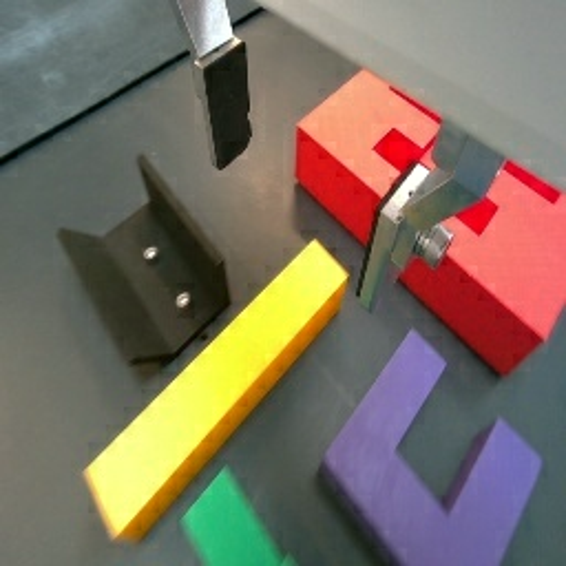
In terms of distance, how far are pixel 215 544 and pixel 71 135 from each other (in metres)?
0.366

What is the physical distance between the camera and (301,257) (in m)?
0.273

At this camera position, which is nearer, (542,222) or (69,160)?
(542,222)

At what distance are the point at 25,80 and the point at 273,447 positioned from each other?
0.387 m

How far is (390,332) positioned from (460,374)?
5.9cm

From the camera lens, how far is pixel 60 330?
0.286m

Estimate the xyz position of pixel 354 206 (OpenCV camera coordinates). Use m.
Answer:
(0.069, -0.051, 0.307)

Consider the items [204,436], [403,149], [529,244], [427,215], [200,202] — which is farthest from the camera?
[200,202]

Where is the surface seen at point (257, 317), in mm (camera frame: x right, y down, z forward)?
(-14, 19, 250)

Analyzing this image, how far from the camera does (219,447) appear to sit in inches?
9.74

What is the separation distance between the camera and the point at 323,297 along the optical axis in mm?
258

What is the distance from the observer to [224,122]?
6.90 inches

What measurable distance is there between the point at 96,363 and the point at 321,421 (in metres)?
0.181

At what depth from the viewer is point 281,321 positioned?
24.9 cm

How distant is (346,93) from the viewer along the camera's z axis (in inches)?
13.23

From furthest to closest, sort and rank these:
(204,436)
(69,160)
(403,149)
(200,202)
(69,160), (200,202), (403,149), (204,436)

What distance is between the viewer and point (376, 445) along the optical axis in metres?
0.220

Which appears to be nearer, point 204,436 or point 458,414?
point 204,436

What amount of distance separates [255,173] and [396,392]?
8.63 inches

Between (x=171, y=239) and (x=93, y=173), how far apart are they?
121 millimetres

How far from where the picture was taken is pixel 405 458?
24.5cm

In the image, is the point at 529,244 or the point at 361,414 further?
the point at 529,244

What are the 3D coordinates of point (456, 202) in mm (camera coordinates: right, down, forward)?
(52, -17, 99)
